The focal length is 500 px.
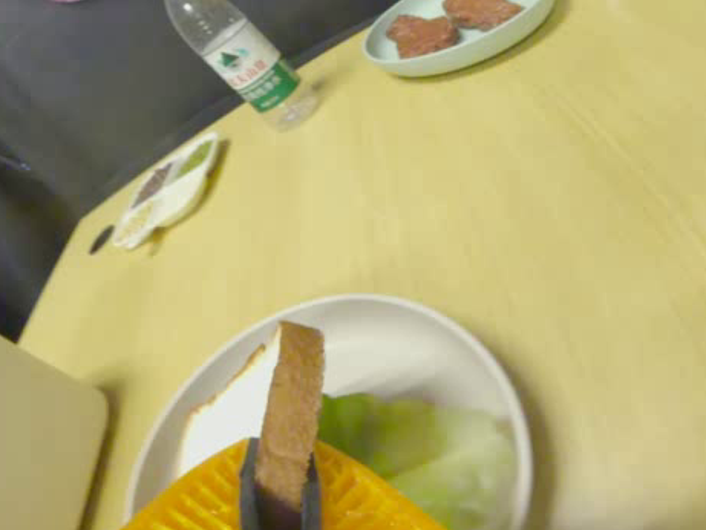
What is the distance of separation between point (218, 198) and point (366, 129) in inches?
7.17

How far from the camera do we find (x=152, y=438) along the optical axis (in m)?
0.247

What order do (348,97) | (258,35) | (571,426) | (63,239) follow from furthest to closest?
1. (63,239)
2. (348,97)
3. (258,35)
4. (571,426)

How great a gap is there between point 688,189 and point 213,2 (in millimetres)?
447

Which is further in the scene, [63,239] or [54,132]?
[63,239]

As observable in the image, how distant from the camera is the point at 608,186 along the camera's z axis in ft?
0.827

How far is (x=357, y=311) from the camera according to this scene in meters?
0.248

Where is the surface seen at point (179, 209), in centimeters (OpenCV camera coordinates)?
(-18.7, -7.0, 52.0)

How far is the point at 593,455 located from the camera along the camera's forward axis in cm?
16.8

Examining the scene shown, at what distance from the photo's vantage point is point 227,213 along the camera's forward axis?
0.477m

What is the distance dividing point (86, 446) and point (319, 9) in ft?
2.477

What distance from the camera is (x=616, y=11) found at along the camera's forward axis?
344 mm

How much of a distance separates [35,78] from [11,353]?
778 millimetres

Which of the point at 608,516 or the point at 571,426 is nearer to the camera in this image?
the point at 608,516

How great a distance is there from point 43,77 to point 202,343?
0.791 m

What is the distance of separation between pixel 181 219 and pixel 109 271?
0.427ft

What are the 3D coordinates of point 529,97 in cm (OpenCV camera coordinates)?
(13.5, -14.1, 34.1)

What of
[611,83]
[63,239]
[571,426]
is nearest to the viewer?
[571,426]

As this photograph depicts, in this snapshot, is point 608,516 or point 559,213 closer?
point 608,516

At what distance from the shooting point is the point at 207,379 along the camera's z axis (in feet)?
0.872

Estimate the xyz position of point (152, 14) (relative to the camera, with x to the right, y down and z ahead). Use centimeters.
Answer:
(-32.7, -49.0, 70.2)

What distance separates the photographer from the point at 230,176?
1.744 ft

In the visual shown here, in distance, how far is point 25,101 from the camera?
31.47 inches
